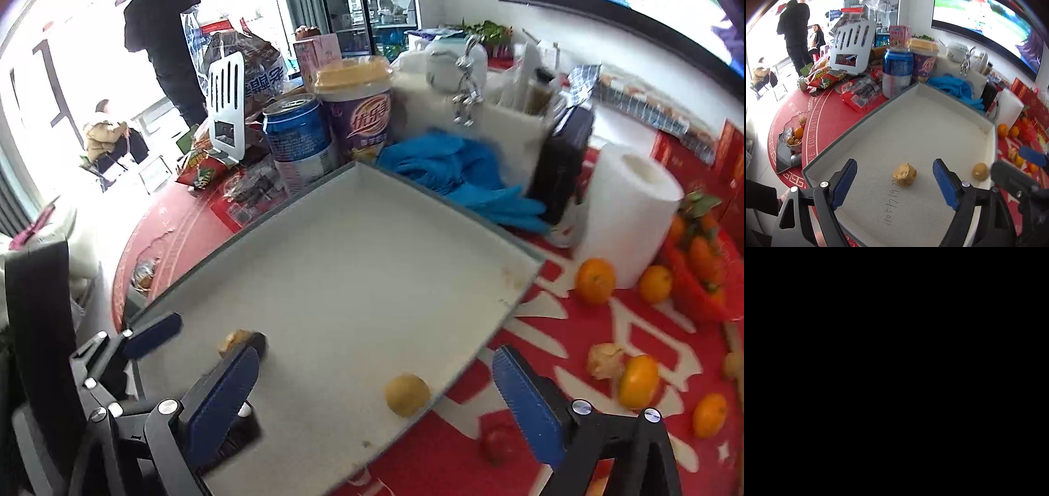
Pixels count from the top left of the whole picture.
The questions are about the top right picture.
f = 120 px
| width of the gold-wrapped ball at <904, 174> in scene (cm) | 2.6 |
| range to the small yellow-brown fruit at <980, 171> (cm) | 12.8 |
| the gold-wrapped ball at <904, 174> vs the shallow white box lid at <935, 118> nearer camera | gold-wrapped ball |
